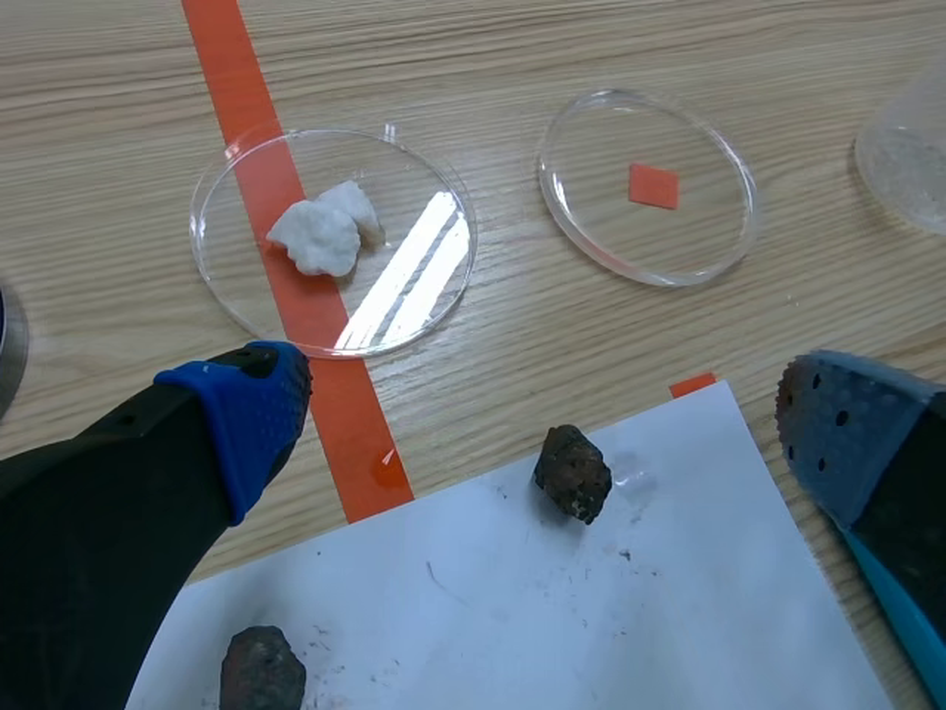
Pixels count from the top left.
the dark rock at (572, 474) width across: 2.4 cm
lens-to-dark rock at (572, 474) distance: 16.6 cm
